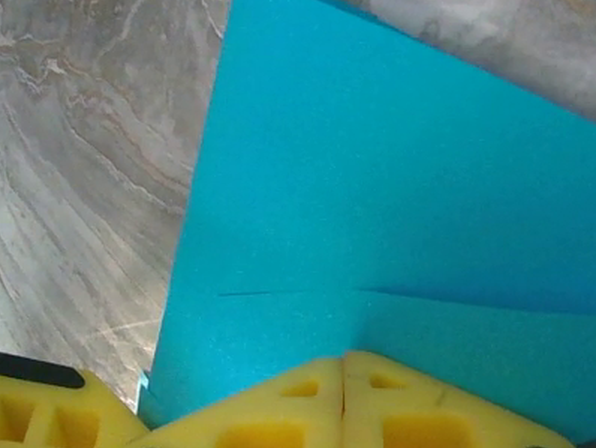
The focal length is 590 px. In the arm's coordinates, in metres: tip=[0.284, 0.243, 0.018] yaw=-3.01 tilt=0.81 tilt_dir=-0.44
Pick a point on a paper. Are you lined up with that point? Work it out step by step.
Paper: at (455, 224)
Where the gripper would land, going straight down: (357, 378)
Offset right in the image ≈ 0.021 m
Offset up in the image ≈ 0.028 m
Image right, in the arm's axes = (cos(yaw), sin(yaw)) = (cos(-3.01), sin(-3.01)) = (-0.991, -0.131)
Image up, in the arm's axes = (-sin(yaw), cos(yaw)) = (0.131, -0.991)
Move = offset right × image right + offset up × image up = 0.021 × (-0.991, -0.131) + 0.028 × (0.131, -0.991) = (-0.017, -0.030) m
Goal = tip + move = (0.284, 0.243) + (-0.017, -0.030) = (0.267, 0.213) m
Length of the move = √((-0.017)² + (-0.030)²) = 0.034 m
Lined up (within 0.02 m)? 0.034 ≥ 0.02, so no
